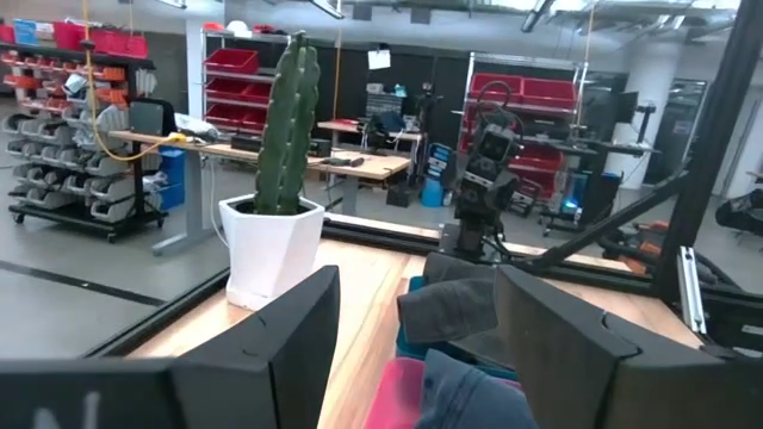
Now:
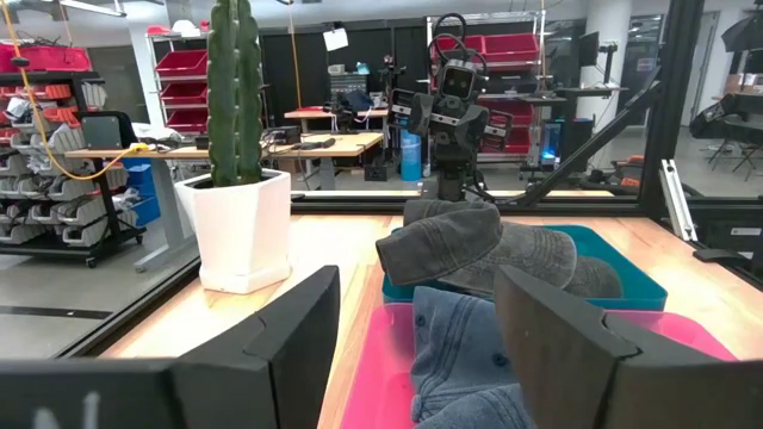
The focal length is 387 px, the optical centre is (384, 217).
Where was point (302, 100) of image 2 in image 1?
[337, 112]
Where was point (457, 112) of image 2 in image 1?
[489, 174]
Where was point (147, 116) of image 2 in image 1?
[186, 103]
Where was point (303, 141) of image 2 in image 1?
[333, 156]
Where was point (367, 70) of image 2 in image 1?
[405, 93]
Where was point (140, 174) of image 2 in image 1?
[171, 159]
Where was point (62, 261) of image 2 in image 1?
[86, 232]
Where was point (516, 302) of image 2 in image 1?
on the gripper
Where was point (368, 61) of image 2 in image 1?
[407, 84]
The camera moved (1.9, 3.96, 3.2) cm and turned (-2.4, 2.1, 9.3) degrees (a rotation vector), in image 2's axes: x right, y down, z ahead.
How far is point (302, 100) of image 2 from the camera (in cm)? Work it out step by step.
Match in image 1: (337, 112)
Lens distortion: small
With the camera's turn undone = (337, 112) rotated by (2.4, -2.1, -9.3) degrees = (304, 104)
Shift in y = 104 - 100 = 4 px, too small to triangulate
Estimated depth ≈ 408.8 cm
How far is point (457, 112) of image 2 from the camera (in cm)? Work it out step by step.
Match in image 1: (489, 174)
Lens distortion: small
With the camera's turn undone = (489, 174) rotated by (2.4, -2.1, -9.3) degrees = (465, 143)
Shift in y = 143 - 112 = 31 px
Pixels from centre = 143 - 217 = -74 px
Depth = (focal length × move down - pixels from centre × move ahead) / shift = (387 × 3.96 - (-74) × 3.2) / 31 = (1532.52 - (-236.8)) / 31 = 1769.32 / 31 = 57.1 cm
